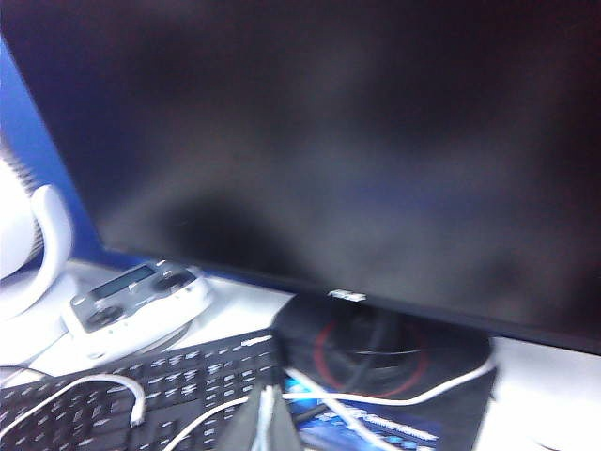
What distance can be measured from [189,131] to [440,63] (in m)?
0.20

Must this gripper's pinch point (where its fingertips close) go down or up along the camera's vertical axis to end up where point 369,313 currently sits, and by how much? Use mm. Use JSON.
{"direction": "down", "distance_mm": 55}

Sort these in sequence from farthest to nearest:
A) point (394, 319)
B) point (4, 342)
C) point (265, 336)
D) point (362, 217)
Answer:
point (4, 342) > point (265, 336) > point (394, 319) > point (362, 217)

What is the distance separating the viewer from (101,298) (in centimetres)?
57.6

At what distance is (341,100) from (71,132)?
287 mm

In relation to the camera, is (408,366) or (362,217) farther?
(408,366)

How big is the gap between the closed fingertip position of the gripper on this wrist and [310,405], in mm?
370

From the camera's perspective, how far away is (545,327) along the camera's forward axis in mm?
317

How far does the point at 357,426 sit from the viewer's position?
0.41 meters

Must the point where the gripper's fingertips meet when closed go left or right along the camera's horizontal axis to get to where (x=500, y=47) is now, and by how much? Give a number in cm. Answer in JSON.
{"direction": "right", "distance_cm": 11.2}

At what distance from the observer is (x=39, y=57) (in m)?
0.38

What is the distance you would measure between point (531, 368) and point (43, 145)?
2.422ft

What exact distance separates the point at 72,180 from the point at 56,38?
161 millimetres

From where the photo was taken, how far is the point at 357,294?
0.38 metres

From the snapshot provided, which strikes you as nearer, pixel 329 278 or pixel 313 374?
pixel 329 278

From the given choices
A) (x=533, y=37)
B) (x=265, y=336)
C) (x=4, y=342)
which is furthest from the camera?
(x=4, y=342)

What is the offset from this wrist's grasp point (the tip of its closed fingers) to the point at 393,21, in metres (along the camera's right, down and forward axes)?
(0.058, -0.151, 0.146)

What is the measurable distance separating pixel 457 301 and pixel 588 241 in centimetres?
10.4

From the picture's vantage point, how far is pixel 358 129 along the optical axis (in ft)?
0.94

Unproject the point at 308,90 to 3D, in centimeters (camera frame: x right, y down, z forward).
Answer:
(0.2, -9.0, 28.7)

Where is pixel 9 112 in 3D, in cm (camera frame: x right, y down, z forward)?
(-46.6, -17.6, 67.4)

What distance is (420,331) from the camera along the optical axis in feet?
1.66

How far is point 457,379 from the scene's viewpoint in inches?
17.69

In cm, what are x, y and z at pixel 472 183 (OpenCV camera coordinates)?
(10.8, -2.6, 27.6)

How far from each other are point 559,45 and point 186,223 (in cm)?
33.6

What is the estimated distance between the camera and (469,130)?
0.26 meters

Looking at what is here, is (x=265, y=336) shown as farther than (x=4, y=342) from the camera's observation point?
No
